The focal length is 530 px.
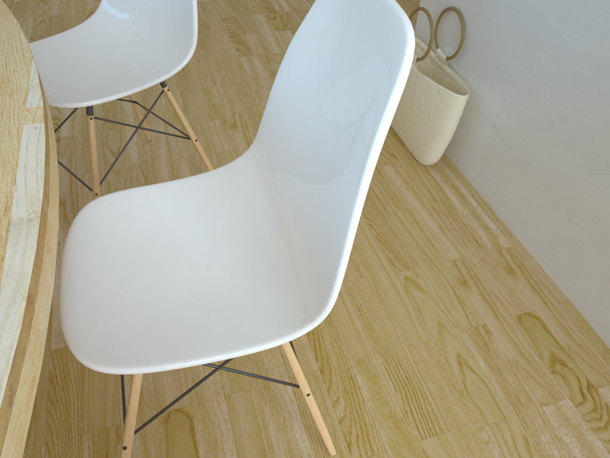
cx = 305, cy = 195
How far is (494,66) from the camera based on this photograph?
5.12 feet

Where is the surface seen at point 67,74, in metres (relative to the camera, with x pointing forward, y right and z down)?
(1.36, -0.62, -0.31)

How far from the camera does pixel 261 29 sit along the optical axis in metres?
2.65

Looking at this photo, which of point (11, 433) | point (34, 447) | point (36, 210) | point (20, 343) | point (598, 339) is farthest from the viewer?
point (598, 339)

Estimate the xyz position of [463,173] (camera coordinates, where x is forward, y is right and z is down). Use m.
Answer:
(1.83, 0.55, -0.08)

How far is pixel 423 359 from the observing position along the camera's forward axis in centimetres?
128

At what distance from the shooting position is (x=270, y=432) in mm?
1142

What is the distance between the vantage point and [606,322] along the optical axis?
1322mm

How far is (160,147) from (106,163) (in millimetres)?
190

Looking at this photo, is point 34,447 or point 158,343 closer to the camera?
point 158,343

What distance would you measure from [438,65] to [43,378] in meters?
1.51

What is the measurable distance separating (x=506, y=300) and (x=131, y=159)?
129 cm

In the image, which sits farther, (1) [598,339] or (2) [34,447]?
(1) [598,339]

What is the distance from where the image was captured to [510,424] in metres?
1.17

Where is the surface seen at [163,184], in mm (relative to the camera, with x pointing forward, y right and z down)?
(1023, -274, -22)

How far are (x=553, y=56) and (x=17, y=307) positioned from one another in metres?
1.31

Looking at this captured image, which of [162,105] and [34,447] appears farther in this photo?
[162,105]

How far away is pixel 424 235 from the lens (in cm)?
160

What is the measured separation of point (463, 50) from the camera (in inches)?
66.8

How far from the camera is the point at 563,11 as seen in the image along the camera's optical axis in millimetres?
1273

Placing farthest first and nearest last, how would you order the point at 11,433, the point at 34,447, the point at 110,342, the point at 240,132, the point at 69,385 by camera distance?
the point at 240,132 > the point at 69,385 > the point at 34,447 > the point at 110,342 > the point at 11,433

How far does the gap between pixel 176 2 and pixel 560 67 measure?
0.99 metres

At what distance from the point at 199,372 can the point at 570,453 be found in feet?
2.74
